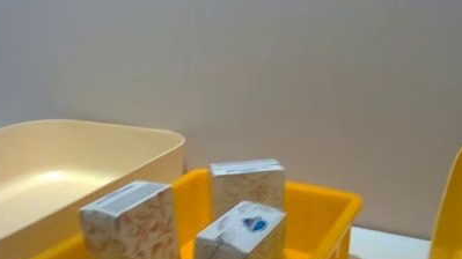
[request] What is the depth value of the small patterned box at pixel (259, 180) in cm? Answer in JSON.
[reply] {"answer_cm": 38.1}
